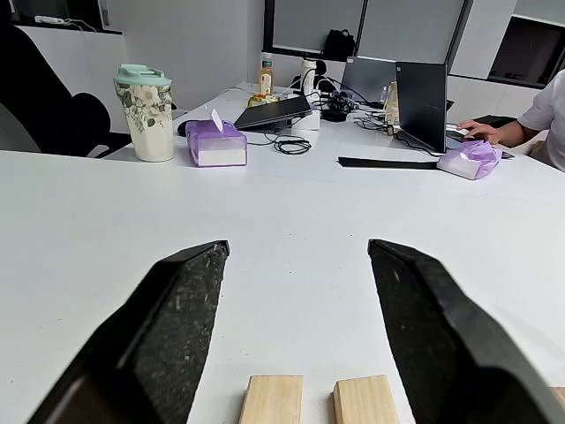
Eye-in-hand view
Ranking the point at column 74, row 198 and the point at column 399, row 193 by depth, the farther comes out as the point at column 399, row 193.
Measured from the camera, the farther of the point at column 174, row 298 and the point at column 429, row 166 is the point at column 429, row 166.
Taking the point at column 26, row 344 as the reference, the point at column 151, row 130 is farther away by 27 centimeters.
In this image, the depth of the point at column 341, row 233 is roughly 37 centimeters.
